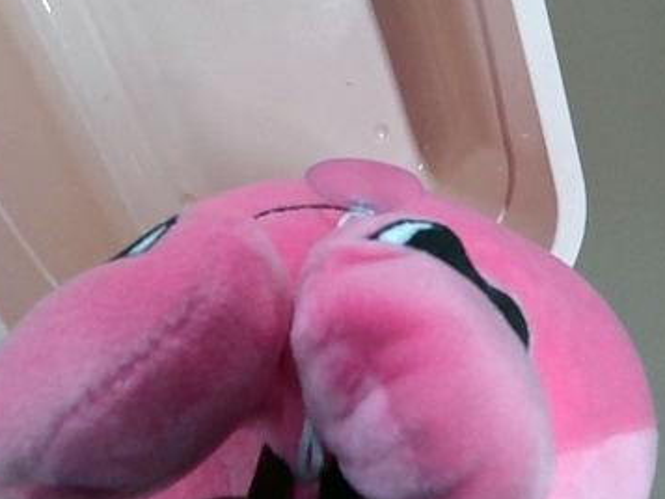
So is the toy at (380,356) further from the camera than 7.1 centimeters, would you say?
yes

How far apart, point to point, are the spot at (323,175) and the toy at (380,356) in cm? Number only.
7.5

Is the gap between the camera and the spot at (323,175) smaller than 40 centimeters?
yes

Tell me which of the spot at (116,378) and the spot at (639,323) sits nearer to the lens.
spot at (116,378)

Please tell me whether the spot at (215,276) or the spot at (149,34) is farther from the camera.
spot at (149,34)

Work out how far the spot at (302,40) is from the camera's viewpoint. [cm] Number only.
38.0

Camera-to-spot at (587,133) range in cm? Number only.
41.6

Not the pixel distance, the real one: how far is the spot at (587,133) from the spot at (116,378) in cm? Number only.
37.1

